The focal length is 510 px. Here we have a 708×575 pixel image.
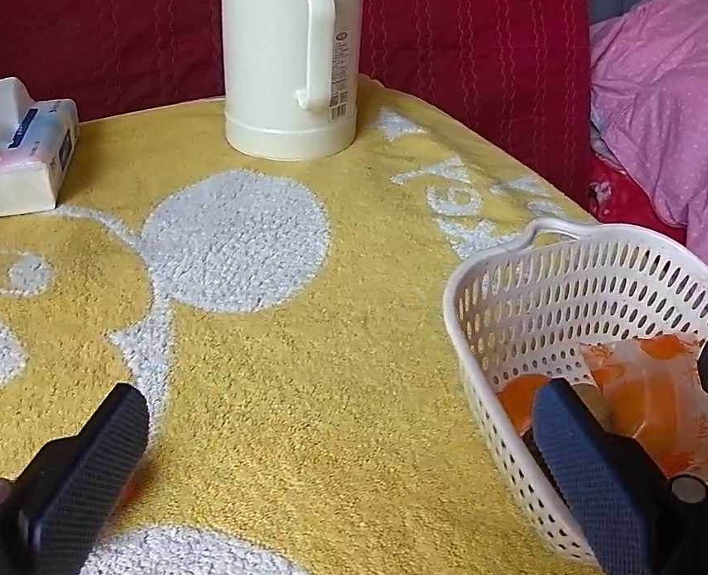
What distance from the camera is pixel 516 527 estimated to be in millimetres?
199

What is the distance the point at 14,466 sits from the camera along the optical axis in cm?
19.6

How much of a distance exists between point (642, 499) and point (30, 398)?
0.892 ft

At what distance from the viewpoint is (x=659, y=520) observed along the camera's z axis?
65 mm

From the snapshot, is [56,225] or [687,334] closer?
[687,334]

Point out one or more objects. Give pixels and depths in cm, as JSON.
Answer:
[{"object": "tissue pack", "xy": [18, 164], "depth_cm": 31.7}, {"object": "cream thermos", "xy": [292, 24], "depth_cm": 34.4}, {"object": "yellow towel-covered table", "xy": [264, 360], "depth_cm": 26.3}]

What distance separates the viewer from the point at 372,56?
2.952ft

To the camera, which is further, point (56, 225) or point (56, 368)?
point (56, 225)

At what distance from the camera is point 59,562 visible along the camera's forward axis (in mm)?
66

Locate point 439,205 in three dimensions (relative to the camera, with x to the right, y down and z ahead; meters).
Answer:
(0.066, -0.063, 0.380)

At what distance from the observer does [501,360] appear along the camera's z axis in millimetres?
256

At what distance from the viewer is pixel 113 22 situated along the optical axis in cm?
71.1

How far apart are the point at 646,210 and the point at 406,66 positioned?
0.692m

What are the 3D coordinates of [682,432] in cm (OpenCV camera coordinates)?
(15.1, 7.0, 19.0)

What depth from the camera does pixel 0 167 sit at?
1.026 feet

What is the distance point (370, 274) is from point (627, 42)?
1.337 metres

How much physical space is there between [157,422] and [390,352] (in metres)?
0.127

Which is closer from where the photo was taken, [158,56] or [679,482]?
[679,482]
